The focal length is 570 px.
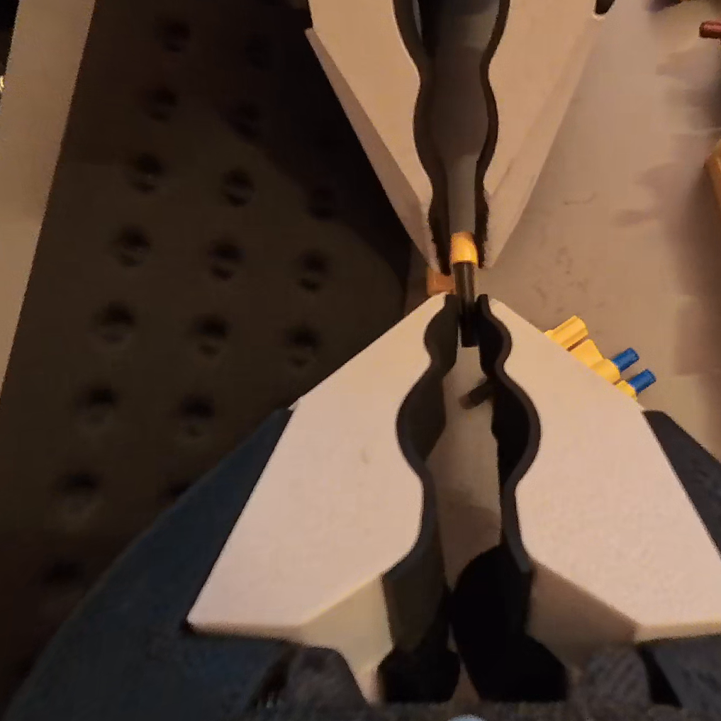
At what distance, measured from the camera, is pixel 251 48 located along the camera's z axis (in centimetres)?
17.6

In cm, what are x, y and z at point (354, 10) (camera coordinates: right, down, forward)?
(0.0, -7.3, 12.2)

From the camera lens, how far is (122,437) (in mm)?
160

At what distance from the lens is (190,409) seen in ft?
0.525

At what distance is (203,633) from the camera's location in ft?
0.224

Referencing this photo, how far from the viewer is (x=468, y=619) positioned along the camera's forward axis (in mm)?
157

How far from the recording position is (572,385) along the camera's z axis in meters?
0.095

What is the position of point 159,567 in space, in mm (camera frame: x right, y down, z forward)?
(-23, 25, 77)

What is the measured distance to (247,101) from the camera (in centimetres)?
17.4

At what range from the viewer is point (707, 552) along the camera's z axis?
64 millimetres

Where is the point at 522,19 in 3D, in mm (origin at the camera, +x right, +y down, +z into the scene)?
(35, -71, 115)

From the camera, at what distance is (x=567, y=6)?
0.111 m
